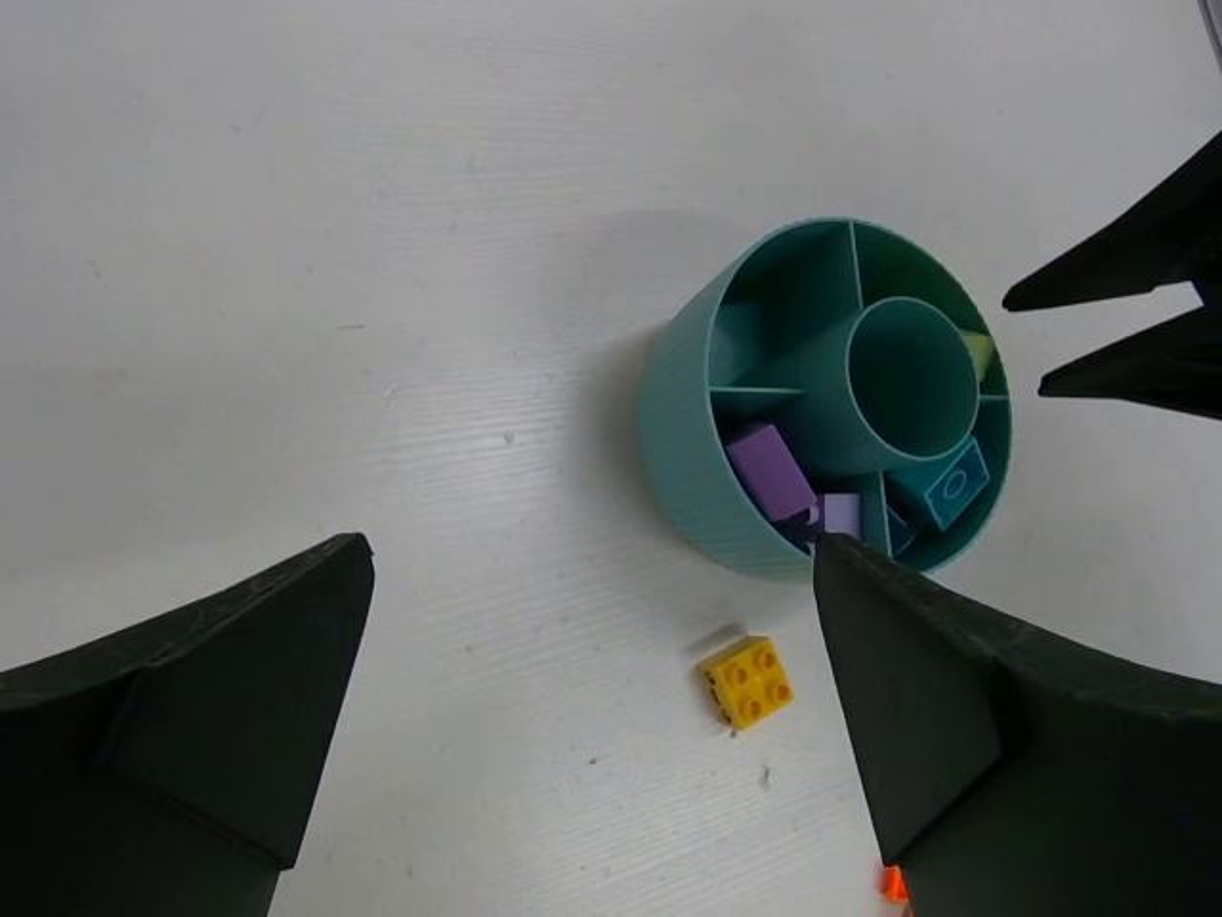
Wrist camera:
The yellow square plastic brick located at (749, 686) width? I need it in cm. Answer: Maybe 3.5 cm.
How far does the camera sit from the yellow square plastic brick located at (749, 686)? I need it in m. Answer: Its depth is about 0.339 m.
